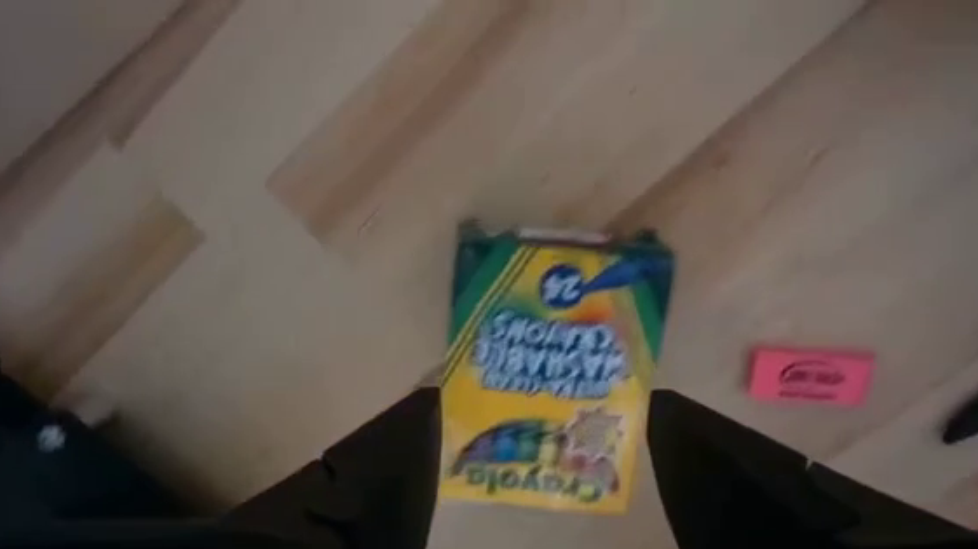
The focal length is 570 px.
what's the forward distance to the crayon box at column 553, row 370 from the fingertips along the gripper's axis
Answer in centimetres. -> 8.0 cm ahead.
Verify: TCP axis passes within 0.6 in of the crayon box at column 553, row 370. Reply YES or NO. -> NO.
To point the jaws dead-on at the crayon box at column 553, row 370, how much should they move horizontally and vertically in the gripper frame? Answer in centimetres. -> The gripper should go 0.8 cm right and 2.8 cm down.
